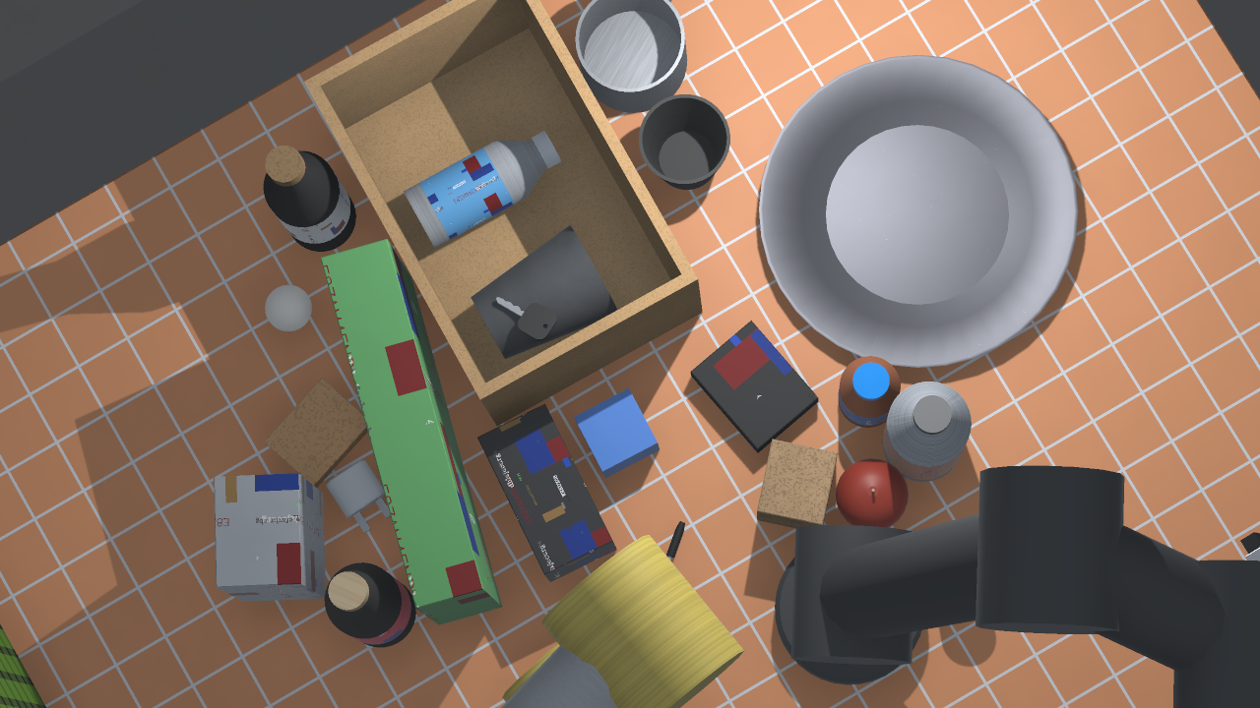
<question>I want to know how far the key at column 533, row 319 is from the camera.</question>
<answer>2.87 m</answer>
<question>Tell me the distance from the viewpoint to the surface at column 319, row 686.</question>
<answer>2.92 m</answer>
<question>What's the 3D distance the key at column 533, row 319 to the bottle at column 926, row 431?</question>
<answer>0.35 m</answer>
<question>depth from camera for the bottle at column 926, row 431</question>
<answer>2.74 m</answer>
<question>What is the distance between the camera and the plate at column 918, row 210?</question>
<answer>2.95 m</answer>
